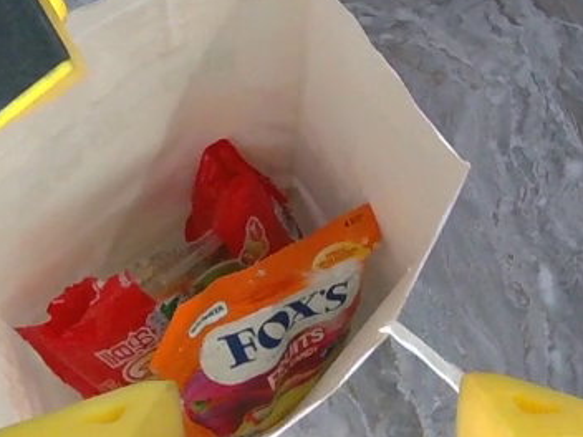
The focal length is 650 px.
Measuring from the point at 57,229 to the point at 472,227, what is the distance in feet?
1.04

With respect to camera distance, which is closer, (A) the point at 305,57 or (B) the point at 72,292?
(A) the point at 305,57

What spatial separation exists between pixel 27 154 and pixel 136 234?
0.444ft

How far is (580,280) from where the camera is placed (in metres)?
0.51

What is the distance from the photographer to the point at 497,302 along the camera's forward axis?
0.49 meters

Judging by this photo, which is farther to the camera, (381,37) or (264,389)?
(381,37)

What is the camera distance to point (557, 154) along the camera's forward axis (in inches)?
21.54

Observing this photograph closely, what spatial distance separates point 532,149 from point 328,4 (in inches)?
12.82

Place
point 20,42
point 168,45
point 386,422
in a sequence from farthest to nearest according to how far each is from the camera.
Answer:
1. point 386,422
2. point 168,45
3. point 20,42

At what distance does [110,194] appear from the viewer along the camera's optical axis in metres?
0.36

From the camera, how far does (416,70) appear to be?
567mm

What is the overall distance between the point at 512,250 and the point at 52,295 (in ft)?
1.11

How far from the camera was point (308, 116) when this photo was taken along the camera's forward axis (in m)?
0.37

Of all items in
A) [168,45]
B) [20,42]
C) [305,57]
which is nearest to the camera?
[20,42]

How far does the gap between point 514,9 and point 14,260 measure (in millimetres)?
503

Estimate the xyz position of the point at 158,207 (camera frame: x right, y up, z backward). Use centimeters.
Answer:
(-8.3, 0.7, -40.8)

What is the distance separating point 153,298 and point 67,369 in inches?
2.34

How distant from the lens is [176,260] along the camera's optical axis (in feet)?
1.21

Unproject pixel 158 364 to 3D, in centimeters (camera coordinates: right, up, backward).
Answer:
(-6.2, -6.8, -31.1)

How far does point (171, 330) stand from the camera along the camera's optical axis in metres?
0.31

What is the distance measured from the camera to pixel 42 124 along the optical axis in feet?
0.91

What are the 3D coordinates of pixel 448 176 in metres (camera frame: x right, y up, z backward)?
(0.063, 0.017, -0.257)
